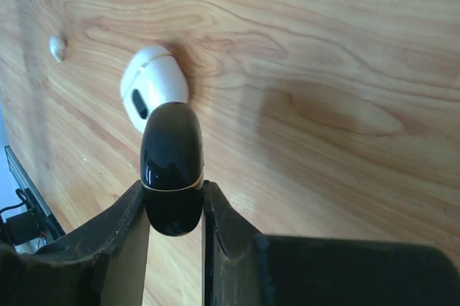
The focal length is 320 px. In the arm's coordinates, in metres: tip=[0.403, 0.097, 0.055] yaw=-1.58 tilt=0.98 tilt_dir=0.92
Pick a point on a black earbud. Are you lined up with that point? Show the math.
Black earbud: at (171, 152)
Going straight down, the gripper lands at: (231, 165)
Gap right in the image ≈ 0.021 m, ignoring height (the point only appears left of the landing spot because of the viewpoint)
Gap up in the image ≈ 0.028 m
Image right, in the arm's axes = (cos(yaw), sin(yaw)) = (cos(-1.58), sin(-1.58)) = (-0.009, -1.000)
Image up, in the arm's axes = (-sin(yaw), cos(yaw)) = (1.000, -0.009)
Move = gap right · image right + gap up · image up = 0.021 · (-0.009, -1.000) + 0.028 · (1.000, -0.009) = (0.028, -0.021) m
Goal = tip + move = (0.403, 0.097) + (0.028, -0.021) = (0.431, 0.076) m
Length of the move = √(0.028² + (-0.021)²) = 0.035 m
Lined up (within 0.02 m)? 0.035 ≥ 0.02, so no
